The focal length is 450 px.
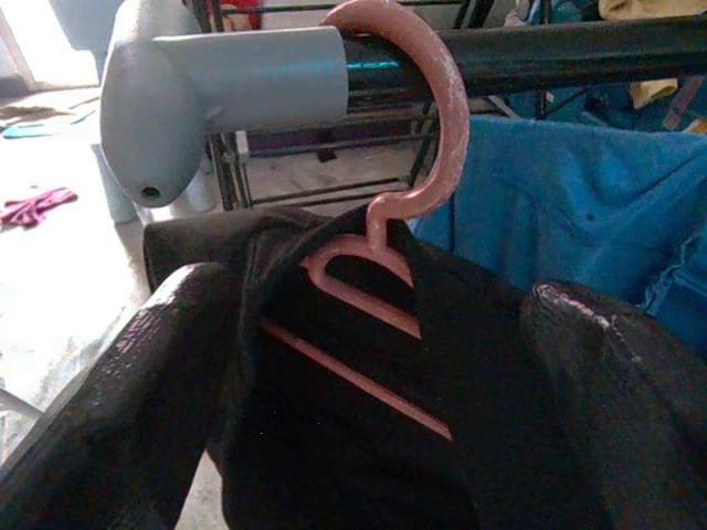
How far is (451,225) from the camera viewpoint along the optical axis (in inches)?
14.77

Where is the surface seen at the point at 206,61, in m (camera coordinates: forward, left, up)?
(0.097, 0.033, 0.044)

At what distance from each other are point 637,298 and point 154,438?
0.335m

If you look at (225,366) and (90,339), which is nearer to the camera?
(225,366)

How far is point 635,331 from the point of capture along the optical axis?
68 mm

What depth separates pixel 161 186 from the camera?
0.107 meters

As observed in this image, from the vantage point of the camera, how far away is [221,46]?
0.098m

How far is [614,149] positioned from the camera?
0.874ft

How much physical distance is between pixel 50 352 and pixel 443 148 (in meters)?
1.175

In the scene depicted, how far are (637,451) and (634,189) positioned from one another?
0.827 ft

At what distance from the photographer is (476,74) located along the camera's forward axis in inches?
4.79

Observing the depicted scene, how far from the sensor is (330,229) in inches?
6.19

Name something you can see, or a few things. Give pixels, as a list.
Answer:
- pink hanger (452, 133)

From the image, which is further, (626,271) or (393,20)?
(626,271)

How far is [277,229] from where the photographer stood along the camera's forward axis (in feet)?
0.586

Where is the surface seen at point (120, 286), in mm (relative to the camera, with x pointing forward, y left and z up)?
(1172, 622, -62)

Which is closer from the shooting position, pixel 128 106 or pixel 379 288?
pixel 128 106

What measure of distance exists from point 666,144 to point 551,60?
179 mm
